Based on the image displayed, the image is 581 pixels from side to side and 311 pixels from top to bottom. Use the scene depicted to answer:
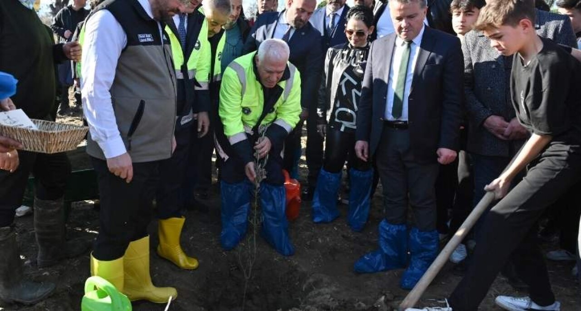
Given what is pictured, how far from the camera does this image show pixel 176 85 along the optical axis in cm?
314

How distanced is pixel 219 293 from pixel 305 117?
6.84ft

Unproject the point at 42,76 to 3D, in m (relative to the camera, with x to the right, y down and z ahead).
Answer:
(-1.68, -0.54, 3.30)

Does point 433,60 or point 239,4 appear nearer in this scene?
point 433,60

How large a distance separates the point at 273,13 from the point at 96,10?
2953 millimetres

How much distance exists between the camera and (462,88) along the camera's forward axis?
12.1ft

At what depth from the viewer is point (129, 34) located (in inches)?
107

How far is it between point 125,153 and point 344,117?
2.42 metres

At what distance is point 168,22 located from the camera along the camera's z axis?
10.2 ft

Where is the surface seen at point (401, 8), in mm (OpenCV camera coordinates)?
(808, -1068, 3539)

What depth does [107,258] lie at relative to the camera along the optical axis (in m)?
3.09

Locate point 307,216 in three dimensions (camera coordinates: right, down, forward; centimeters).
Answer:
(18, 63, 501)

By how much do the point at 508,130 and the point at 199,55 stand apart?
2.55 meters

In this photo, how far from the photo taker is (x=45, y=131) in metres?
2.51

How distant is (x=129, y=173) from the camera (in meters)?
2.83

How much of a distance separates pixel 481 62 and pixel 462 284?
1.76m

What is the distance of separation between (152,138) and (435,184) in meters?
2.70

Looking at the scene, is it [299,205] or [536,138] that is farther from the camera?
[299,205]

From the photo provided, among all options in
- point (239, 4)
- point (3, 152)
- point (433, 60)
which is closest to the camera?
point (3, 152)

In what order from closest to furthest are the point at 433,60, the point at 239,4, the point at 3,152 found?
the point at 3,152, the point at 433,60, the point at 239,4

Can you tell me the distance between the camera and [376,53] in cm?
397

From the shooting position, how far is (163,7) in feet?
9.29

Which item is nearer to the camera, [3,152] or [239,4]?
[3,152]
